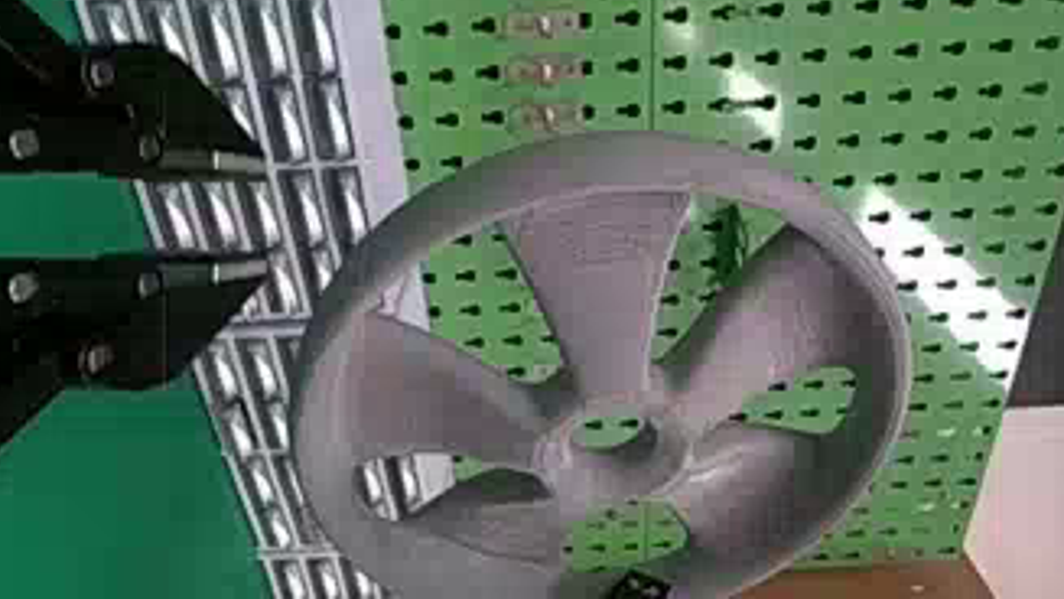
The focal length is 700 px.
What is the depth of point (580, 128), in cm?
77.5
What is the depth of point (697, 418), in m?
0.320
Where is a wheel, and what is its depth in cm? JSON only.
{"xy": [584, 196], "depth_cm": 26.0}
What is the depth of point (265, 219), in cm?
65.2
